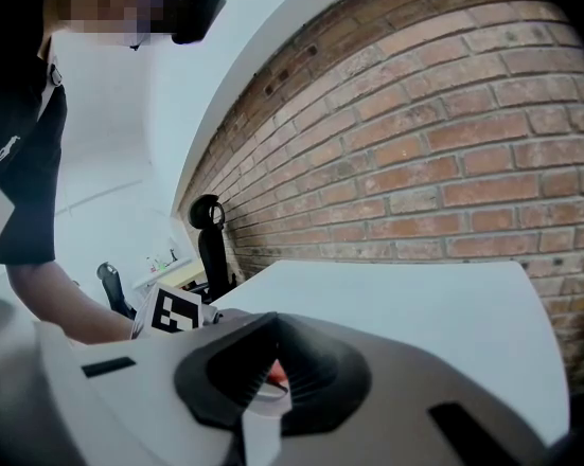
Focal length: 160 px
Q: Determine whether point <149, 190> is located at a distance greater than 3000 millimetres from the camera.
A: No.
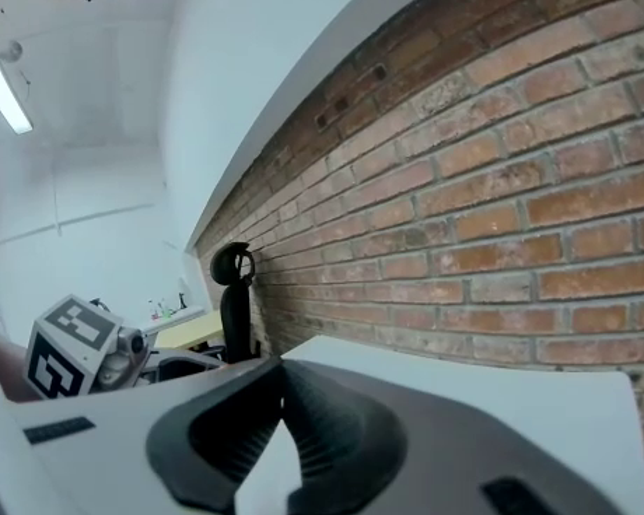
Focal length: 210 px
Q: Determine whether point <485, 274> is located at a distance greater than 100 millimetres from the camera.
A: Yes.
